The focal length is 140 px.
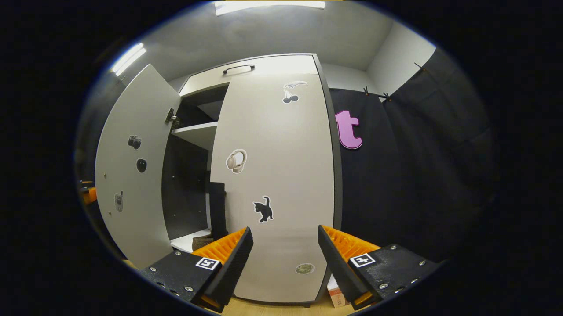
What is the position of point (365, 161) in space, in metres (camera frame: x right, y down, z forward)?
(0.468, 0.000, 0.703)

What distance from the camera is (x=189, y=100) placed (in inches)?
16.97

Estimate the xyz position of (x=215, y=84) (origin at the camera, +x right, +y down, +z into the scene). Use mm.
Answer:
(-227, -298, 377)

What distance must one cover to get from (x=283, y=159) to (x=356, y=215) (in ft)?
2.052

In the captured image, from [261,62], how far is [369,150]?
2.441 feet

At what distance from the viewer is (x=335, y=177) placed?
262mm

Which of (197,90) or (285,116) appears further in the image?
(197,90)

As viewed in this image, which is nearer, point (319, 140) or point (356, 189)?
point (319, 140)

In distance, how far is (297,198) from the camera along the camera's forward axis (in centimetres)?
25.9

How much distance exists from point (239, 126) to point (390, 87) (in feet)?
5.800

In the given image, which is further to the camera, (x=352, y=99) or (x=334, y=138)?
(x=352, y=99)

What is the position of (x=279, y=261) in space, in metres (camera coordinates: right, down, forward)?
(-0.006, 0.248, 0.234)

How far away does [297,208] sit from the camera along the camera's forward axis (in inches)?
10.03

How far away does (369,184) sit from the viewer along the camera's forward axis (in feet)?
2.175

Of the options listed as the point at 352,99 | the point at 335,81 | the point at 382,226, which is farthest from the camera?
the point at 335,81

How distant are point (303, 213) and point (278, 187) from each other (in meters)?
0.075

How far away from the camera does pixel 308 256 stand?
0.760 feet

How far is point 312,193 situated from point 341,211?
7.5 cm

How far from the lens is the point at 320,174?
265 mm

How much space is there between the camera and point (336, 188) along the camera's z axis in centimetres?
25.7

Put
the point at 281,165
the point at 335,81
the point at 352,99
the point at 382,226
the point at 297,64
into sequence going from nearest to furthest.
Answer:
the point at 281,165, the point at 297,64, the point at 382,226, the point at 352,99, the point at 335,81

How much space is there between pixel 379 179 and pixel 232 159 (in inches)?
29.82

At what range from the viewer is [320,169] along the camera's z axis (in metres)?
0.267
